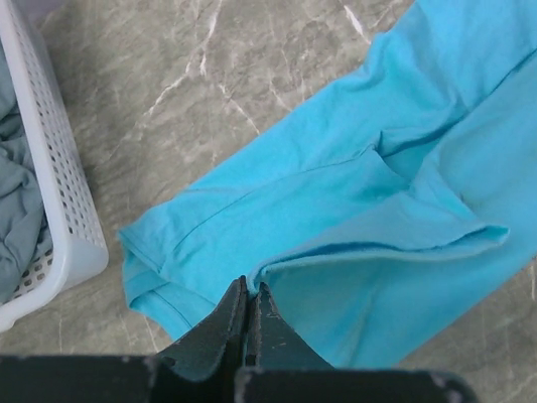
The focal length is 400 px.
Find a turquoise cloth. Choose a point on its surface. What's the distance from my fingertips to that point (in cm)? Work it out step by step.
Where the fingertips would meet: pixel (252, 291), depth ≈ 14.9 cm
Turquoise cloth: pixel (416, 181), depth ≈ 29.5 cm
Forward = object depth − fingertip depth = 29.5 − 14.9 = 14.6 cm
Right of the fingertips ≈ 11.7 cm
Down from the fingertips ≈ -6.5 cm
Straight-line distance = √(forward² + right² + down²) = √(14.6² + 11.7² + (-6.5)²) = 19.8 cm
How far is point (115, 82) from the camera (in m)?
0.398
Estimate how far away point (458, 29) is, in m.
0.313
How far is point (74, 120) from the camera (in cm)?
40.5
